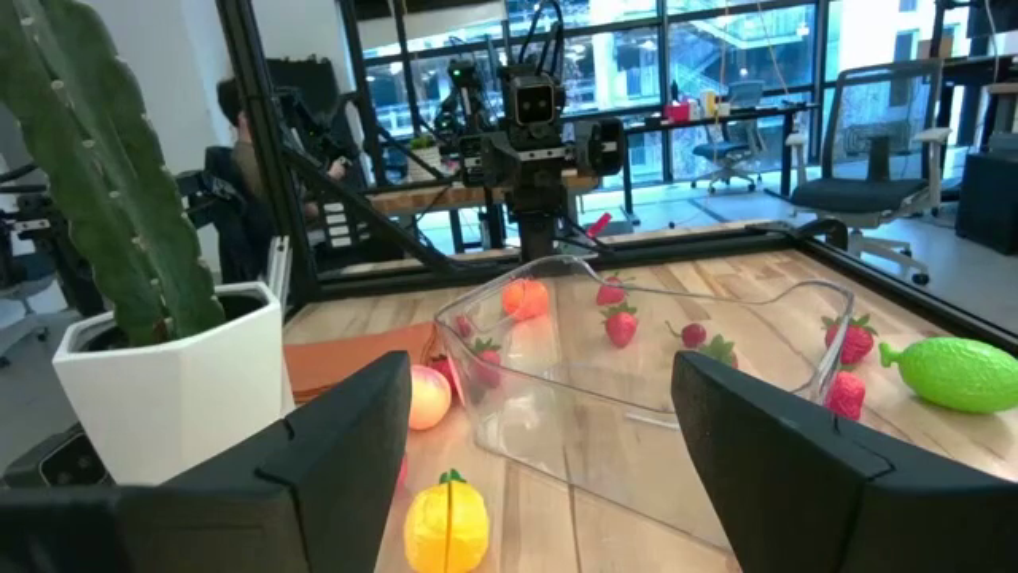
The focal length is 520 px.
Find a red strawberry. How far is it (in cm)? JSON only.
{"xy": [861, 333], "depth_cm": 44.7}
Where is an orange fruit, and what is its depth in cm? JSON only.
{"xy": [517, 293], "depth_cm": 50.1}
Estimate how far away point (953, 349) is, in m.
0.367
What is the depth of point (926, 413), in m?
0.369
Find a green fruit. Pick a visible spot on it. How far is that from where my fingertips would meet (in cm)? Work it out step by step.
Where the fingertips would meet: at (557, 375), depth ≈ 10.9 cm
Green fruit: at (959, 373), depth ≈ 35.7 cm
Ahead = object depth - fingertip depth = 35.7 - 10.9 = 24.8 cm
Right of the fingertips ≈ 30.4 cm
Down from the fingertips ≈ 4.2 cm
Straight-line distance = √(ahead² + right² + down²) = √(24.8² + 30.4² + 4.2²) = 39.5 cm
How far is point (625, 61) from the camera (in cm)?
367.8
